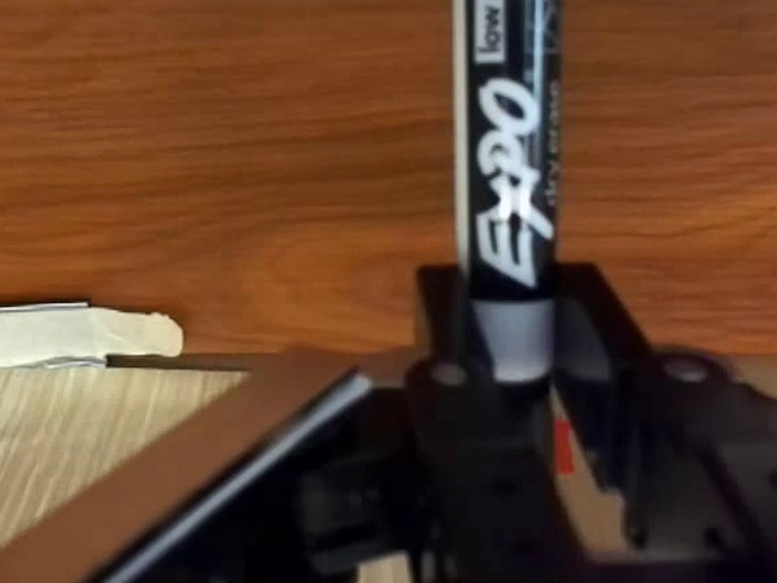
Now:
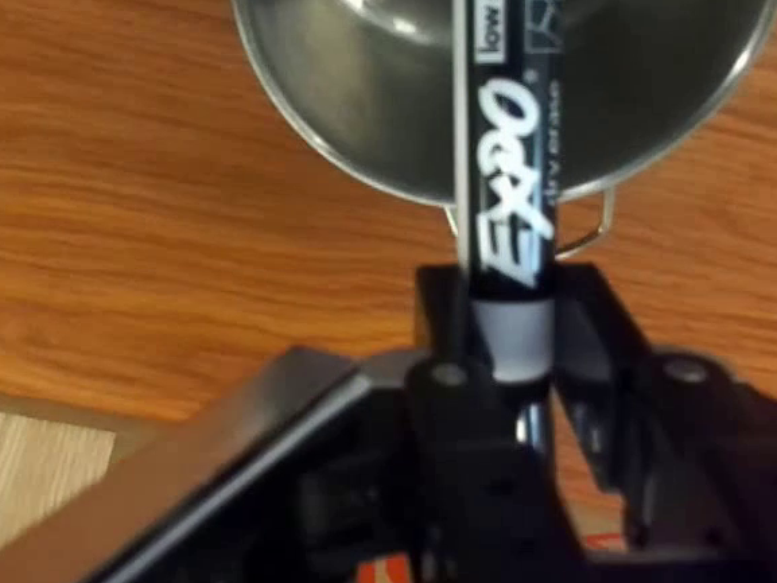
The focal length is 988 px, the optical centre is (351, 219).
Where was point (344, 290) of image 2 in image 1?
[716, 170]
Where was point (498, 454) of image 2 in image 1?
on the gripper
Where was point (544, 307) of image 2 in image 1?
on the gripper
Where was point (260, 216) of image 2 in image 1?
[625, 108]
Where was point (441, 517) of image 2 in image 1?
on the gripper
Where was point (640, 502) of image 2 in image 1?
on the gripper
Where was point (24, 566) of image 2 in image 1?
on the gripper
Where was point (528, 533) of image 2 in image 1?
on the gripper
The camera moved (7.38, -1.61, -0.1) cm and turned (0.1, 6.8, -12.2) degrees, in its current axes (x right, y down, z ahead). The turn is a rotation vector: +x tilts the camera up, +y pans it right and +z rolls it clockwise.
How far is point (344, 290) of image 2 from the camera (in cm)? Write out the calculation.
Match in image 1: (716, 170)
Lens distortion: small
With the camera's turn undone = (716, 170) rotated by (-0.1, -6.8, 12.2) degrees = (590, 237)
Shift in x = 590 - 344 = 246 px
Pixels from centre = 590 - 351 = 239 px
Depth = (focal length * move right - pixels from centre * move ahead) / shift = (988 * 7.38 - 239 * (-0.1)) / 246 = (7291.44 - (-23.9)) / 246 = 7315.34 / 246 = 29.7 cm
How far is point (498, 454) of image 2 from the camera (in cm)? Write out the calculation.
Match in image 1: it moves with the camera, so can't triangulate
Estimated depth: about 10.2 cm
